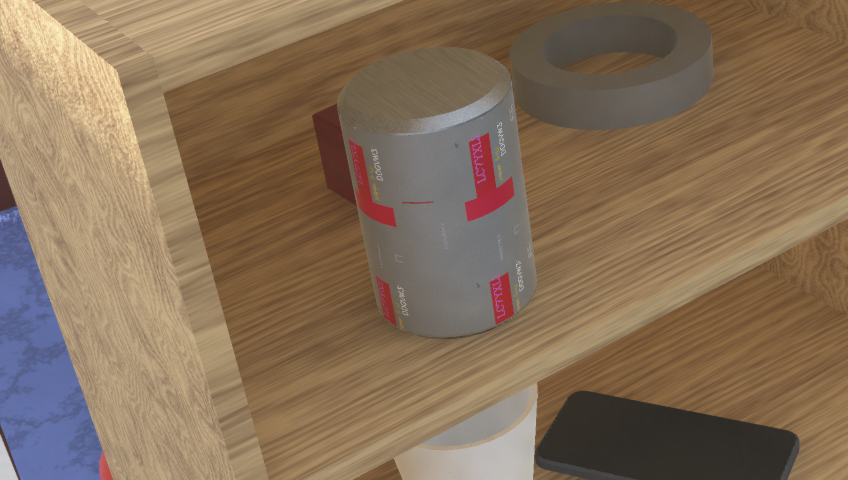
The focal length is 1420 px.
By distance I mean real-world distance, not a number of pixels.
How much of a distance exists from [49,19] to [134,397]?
221 millimetres

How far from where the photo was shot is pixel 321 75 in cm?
80.6

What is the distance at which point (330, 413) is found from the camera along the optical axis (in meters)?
0.59

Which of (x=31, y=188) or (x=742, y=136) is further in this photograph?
(x=742, y=136)

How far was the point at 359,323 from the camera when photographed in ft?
2.12

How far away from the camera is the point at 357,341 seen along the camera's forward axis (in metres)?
0.63

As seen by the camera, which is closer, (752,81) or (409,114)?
(409,114)

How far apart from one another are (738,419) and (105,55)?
1.646 ft

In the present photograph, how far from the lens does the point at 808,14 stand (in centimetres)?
82.4

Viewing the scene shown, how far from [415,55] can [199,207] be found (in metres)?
0.19

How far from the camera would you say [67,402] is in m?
1.29

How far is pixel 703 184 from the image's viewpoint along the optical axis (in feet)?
2.31

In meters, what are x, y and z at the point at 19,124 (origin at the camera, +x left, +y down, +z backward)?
(0.182, -0.052, -0.638)

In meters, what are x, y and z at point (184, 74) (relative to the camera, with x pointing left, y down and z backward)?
(0.078, -0.054, -0.464)

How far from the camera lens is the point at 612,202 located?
70.1 centimetres

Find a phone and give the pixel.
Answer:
(660, 443)

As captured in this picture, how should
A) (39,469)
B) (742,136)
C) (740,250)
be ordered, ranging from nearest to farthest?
(740,250) < (742,136) < (39,469)

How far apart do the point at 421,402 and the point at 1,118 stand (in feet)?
0.82
